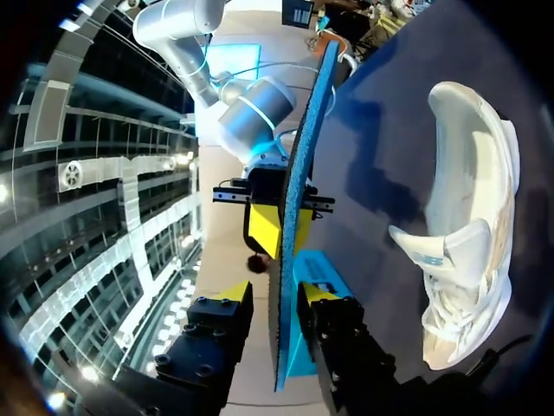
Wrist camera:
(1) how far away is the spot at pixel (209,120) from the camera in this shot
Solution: The camera sees the spot at pixel (209,120) at a depth of 5.4 feet.
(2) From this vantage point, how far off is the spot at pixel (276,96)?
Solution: The estimated depth of the spot at pixel (276,96) from the camera is 0.9 feet.
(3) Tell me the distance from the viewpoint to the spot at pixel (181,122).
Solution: In camera coordinates, the spot at pixel (181,122) has a depth of 16.9 feet.
